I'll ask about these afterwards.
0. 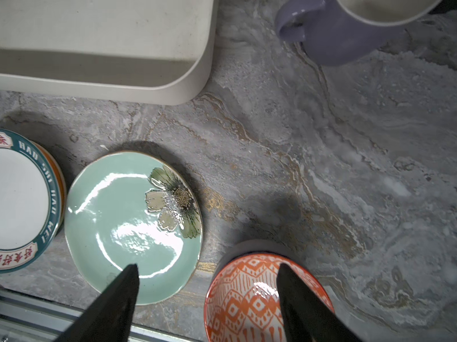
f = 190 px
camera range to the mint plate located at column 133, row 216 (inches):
10.4
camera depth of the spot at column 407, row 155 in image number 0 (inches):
9.8
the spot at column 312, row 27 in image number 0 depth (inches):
7.8
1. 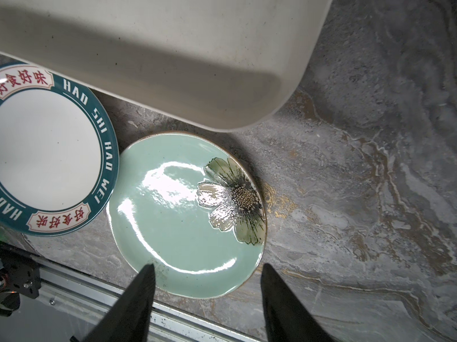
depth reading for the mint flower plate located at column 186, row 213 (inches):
9.4
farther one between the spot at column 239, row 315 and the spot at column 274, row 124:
spot at column 239, row 315
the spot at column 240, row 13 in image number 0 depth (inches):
9.5
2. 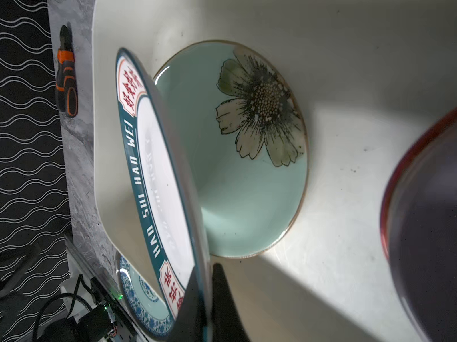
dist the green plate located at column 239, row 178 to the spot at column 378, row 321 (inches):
5.7
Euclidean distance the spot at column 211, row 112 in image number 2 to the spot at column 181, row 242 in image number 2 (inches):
4.6
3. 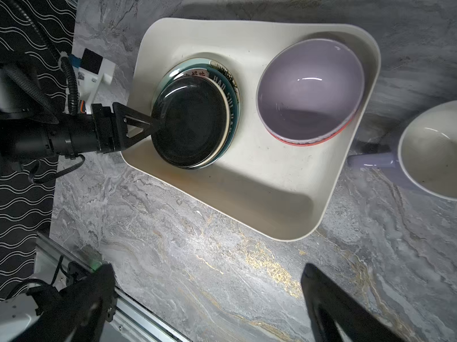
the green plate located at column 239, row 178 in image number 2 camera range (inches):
7.4
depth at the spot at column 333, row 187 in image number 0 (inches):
10.0
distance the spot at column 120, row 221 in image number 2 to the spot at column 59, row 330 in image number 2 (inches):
13.7
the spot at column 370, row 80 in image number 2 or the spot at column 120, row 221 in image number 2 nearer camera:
spot at column 370, row 80 in image number 2
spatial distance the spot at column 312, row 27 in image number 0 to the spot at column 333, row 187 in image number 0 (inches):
6.6
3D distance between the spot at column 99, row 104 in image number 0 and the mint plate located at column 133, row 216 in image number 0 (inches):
6.2
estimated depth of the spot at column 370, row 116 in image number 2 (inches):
5.3
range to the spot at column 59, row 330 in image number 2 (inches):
14.3
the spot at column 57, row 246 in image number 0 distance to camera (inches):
10.8
